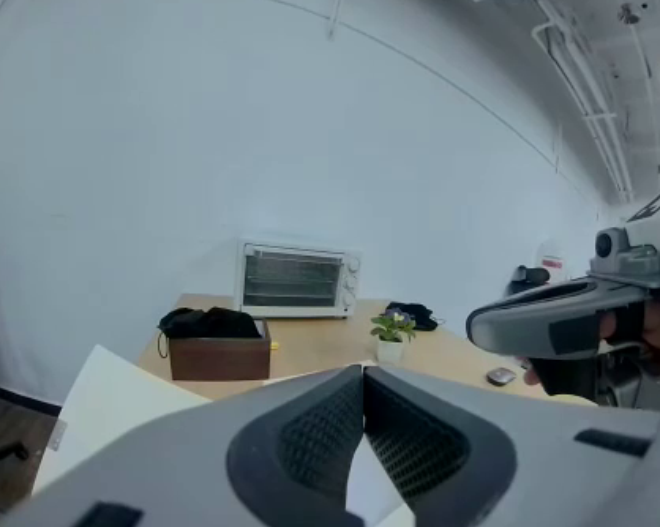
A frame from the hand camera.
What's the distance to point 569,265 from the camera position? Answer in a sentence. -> Seen from the camera, point 569,265 lies at a depth of 2288 mm.
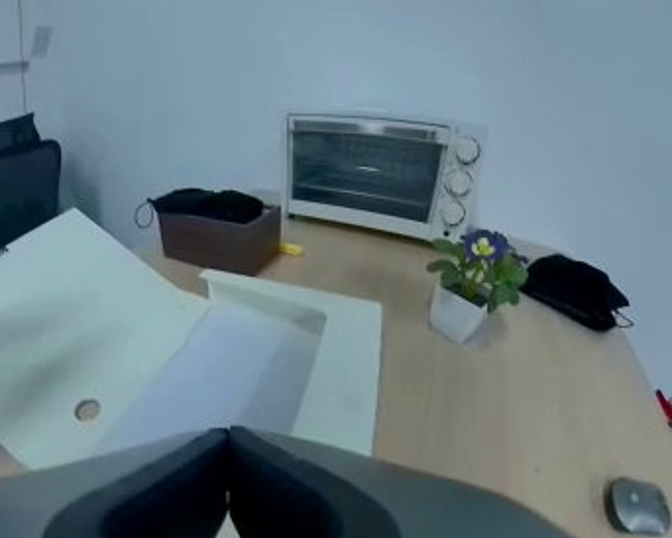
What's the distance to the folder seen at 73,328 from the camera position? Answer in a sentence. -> Seen from the camera, the folder seen at 73,328 lies at a depth of 264 mm.
